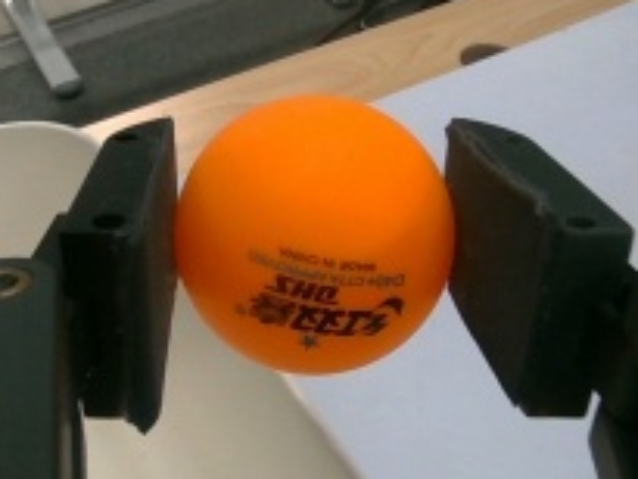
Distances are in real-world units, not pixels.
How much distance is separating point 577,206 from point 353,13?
6.241 feet

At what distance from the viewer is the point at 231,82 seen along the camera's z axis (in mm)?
515

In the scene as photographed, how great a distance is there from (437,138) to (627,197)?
0.389 ft

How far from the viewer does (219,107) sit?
19.50 inches

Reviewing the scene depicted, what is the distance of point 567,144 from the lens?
17.67 inches

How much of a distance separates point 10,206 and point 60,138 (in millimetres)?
35

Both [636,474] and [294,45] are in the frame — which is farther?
[294,45]

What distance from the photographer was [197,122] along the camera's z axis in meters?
0.482

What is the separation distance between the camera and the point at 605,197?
1.371 ft

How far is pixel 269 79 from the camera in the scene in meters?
0.521

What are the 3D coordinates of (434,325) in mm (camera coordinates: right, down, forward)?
(58, 43, 349)

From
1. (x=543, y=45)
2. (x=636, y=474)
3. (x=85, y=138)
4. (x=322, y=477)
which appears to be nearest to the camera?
(x=636, y=474)

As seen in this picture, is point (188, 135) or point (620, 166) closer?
point (620, 166)

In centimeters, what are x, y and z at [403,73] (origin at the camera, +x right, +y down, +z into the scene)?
(6.4, -13.0, 53.4)

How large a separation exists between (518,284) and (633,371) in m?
0.017

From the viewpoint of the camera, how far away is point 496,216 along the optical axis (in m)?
0.095

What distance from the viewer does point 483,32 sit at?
58.0cm

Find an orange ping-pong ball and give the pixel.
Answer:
(315, 231)
